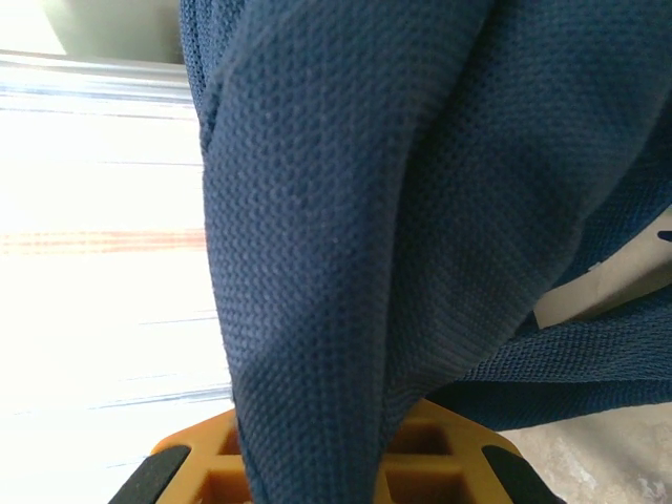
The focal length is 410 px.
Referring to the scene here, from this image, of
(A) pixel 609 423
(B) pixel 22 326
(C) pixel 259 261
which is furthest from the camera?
(B) pixel 22 326

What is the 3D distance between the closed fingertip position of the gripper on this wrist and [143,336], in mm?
541

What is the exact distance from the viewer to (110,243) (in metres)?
0.564

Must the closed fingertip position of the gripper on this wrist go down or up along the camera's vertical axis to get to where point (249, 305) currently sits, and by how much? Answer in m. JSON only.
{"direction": "up", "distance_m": 0.027}

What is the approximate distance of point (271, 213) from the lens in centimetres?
4.8

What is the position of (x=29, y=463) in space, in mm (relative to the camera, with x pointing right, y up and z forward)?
(-373, -263, 505)

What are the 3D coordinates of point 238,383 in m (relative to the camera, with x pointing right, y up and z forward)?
(-0.012, -0.017, 0.054)

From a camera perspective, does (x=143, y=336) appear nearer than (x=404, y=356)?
No

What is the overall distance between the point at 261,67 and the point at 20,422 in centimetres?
64.2

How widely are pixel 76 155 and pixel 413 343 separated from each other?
2.096 feet

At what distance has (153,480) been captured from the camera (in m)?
0.056

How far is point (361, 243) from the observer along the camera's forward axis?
4.8cm

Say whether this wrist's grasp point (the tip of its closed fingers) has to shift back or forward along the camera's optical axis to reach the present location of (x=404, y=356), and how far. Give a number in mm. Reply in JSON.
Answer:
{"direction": "back", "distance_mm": 33}

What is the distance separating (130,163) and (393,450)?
61.2 centimetres

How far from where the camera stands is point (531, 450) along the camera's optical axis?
1.054ft

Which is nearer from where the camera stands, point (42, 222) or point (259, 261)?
point (259, 261)

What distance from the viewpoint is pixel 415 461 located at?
6.0 cm

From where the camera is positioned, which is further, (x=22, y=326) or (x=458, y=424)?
(x=22, y=326)

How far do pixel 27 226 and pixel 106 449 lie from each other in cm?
30.9

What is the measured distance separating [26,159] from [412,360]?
2.152ft

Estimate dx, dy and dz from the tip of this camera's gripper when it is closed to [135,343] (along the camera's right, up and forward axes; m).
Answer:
(-0.268, -0.094, 0.463)

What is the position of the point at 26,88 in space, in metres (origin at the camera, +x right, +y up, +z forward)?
(-0.412, 0.216, 0.550)

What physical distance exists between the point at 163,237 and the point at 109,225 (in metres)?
0.071

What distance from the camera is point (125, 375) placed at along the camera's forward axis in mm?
547

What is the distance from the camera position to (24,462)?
1.651ft

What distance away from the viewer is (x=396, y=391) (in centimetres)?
6.2

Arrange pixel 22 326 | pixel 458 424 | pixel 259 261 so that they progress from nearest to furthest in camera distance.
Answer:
pixel 259 261 → pixel 458 424 → pixel 22 326
